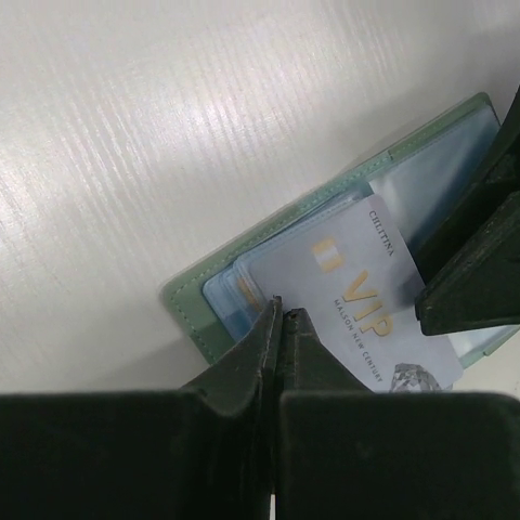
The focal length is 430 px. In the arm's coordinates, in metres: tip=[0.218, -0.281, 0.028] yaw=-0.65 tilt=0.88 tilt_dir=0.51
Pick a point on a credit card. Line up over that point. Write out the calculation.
Credit card: pixel (348, 270)
Spot straight below the gripper: (275, 311)
Error right in the image ≈ 0.024 m
Error up in the image ≈ 0.016 m
Image right, in the arm's axes = (cos(yaw), sin(yaw)) = (cos(-0.65), sin(-0.65)) = (0.796, -0.605)
Image up, in the arm's axes = (-sin(yaw), cos(yaw)) = (0.605, 0.796)
Move = error right × image right + error up × image up = 0.024 × (0.796, -0.605) + 0.016 × (0.605, 0.796) = (0.029, -0.002) m
Target = tip + move = (0.218, -0.281) + (0.029, -0.002) = (0.247, -0.283) m
Length of the move = √(0.029² + (-0.002)²) = 0.029 m
Lined up before moving (within 0.02 m)? 0.029 ≥ 0.02, so no
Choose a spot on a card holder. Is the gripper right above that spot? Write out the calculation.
Card holder: pixel (423, 172)
Spot straight below the gripper: (275, 311)
Error right in the image ≈ 0.062 m
Error up in the image ≈ 0.054 m
Image right, in the arm's axes = (cos(yaw), sin(yaw)) = (cos(-0.65), sin(-0.65)) = (0.796, -0.605)
Image up, in the arm's axes = (-sin(yaw), cos(yaw)) = (0.605, 0.796)
Move = error right × image right + error up × image up = 0.062 × (0.796, -0.605) + 0.054 × (0.605, 0.796) = (0.082, 0.005) m
Target = tip + move = (0.218, -0.281) + (0.082, 0.005) = (0.300, -0.276) m
Length of the move = √(0.082² + 0.005²) = 0.082 m
Lined up (within 0.02 m)? 0.082 ≥ 0.02, so no
